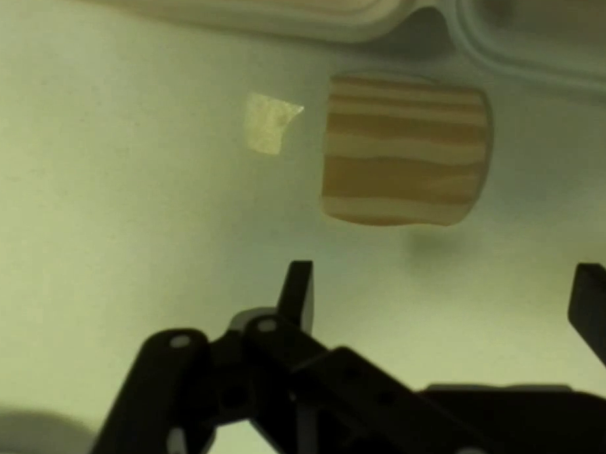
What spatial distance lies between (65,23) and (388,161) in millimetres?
135

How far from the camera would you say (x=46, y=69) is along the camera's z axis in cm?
19.7

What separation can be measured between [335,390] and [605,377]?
0.221 metres

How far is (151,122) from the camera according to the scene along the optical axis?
203 mm

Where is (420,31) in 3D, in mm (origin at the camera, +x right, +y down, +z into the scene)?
(47, -79, 190)

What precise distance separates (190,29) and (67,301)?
13.0 cm

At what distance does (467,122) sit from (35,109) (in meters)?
0.174

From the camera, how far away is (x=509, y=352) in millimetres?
235

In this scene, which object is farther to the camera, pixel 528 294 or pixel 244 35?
pixel 528 294

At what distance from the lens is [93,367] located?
236 mm

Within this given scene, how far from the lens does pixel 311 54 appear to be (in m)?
0.193

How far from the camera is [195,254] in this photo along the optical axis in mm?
220

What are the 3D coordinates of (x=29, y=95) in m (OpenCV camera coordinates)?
(-0.106, -0.051, 0.200)

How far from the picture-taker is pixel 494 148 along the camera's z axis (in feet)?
0.668

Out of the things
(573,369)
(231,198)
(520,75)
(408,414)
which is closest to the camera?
(408,414)

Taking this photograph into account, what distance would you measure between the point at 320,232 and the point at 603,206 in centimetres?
13.2

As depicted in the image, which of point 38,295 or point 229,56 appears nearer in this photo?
point 229,56

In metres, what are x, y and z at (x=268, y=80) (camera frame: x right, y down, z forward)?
(-0.013, -0.059, 0.197)

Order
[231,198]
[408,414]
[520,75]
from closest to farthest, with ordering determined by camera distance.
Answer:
[408,414]
[520,75]
[231,198]

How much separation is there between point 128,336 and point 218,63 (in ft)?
0.426

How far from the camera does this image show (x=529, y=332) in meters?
0.231

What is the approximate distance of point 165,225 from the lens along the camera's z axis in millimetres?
215
